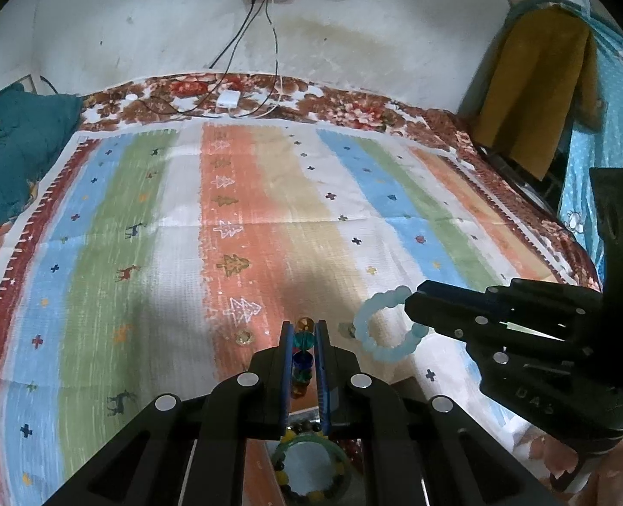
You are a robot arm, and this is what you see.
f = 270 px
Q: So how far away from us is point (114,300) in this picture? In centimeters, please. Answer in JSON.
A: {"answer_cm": 24.4}
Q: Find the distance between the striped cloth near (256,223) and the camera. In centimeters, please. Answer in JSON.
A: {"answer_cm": 39.2}
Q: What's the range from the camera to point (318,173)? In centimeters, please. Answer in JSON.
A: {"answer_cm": 54.5}
